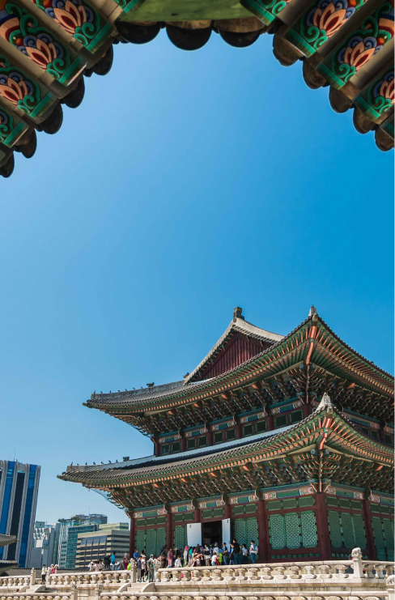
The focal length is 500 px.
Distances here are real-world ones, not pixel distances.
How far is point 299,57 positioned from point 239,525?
2251cm

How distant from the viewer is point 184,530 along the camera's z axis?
2520 centimetres

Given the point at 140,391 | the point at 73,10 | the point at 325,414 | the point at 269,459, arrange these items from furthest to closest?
the point at 140,391
the point at 269,459
the point at 325,414
the point at 73,10

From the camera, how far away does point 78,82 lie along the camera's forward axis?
14.3 feet

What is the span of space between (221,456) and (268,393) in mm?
4306

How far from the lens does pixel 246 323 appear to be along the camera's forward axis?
1162 inches

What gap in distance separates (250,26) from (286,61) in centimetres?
48

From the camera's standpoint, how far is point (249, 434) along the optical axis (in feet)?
82.9

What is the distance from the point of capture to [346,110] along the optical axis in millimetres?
4617

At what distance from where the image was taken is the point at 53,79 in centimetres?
421

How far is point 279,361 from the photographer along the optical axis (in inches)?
888

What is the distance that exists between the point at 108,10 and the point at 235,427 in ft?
79.8

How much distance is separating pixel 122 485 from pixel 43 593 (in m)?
6.75

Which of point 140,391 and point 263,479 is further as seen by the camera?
point 140,391

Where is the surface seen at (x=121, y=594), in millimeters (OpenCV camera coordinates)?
(-2747, 10582, 17812)

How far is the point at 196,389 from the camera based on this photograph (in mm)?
26250

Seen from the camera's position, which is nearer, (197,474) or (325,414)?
(325,414)

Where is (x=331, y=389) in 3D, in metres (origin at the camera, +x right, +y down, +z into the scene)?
(6.47, 4.34, 23.94)

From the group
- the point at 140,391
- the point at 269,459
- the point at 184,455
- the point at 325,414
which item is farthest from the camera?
the point at 140,391

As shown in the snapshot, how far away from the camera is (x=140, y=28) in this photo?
154 inches

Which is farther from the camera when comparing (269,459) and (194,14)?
(269,459)

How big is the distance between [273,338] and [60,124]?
76.1 feet

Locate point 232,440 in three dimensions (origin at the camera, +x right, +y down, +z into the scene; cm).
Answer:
(184, 737, 2595)
